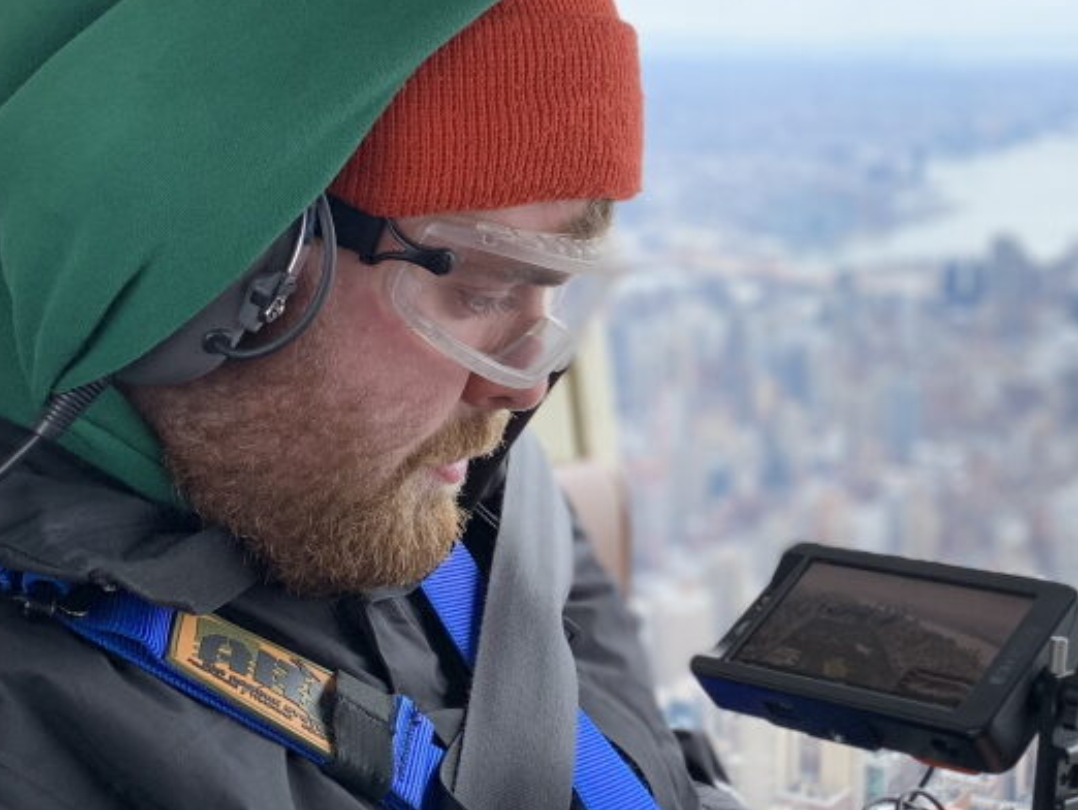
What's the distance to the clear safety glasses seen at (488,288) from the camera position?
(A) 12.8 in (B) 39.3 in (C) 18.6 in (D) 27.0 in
(B)
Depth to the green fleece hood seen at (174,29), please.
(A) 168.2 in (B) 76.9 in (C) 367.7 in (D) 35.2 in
(D)
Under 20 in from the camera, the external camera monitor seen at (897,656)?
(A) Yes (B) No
(B)
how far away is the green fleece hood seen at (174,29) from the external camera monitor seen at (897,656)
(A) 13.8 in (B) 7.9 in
(A)
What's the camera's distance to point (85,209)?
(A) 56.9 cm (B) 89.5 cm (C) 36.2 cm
(B)
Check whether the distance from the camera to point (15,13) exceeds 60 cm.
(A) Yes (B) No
(A)
